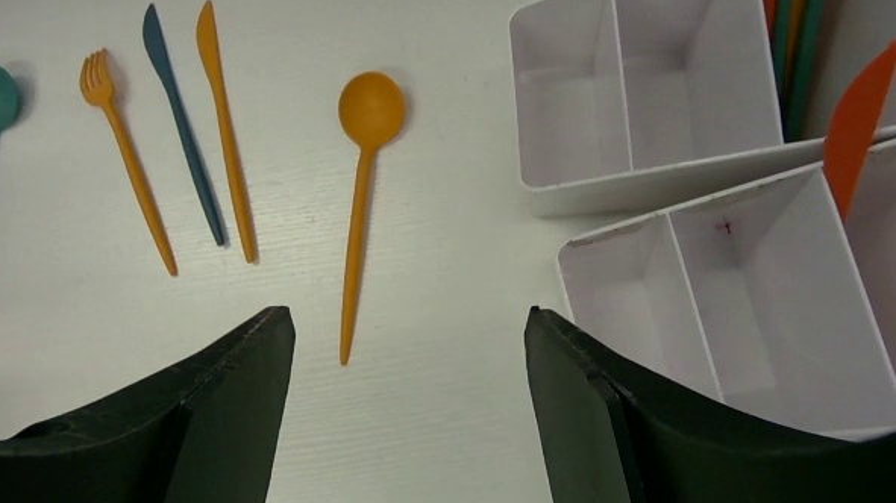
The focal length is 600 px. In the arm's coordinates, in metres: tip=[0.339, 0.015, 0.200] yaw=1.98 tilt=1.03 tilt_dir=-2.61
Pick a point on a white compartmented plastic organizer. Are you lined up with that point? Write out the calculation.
White compartmented plastic organizer: at (648, 102)
Going straight down, the gripper lands at: (480, 329)
Gap right in the image ≈ 0.097 m
Gap up in the image ≈ 0.126 m
Image right, in the arm's axes = (cos(yaw), sin(yaw)) = (cos(1.98), sin(1.98)) = (-0.398, 0.917)
Image up, in the arm's axes = (-sin(yaw), cos(yaw)) = (-0.917, -0.398)
Move = gap right × image right + gap up × image up = 0.097 × (-0.398, 0.917) + 0.126 × (-0.917, -0.398) = (-0.154, 0.039) m
New position = tip + move = (0.339, 0.015) + (-0.154, 0.039) = (0.185, 0.054) m
Distance to move = √((-0.154)² + 0.039²) = 0.159 m
Lined up (within 0.02 m)? 0.159 ≥ 0.02, so no
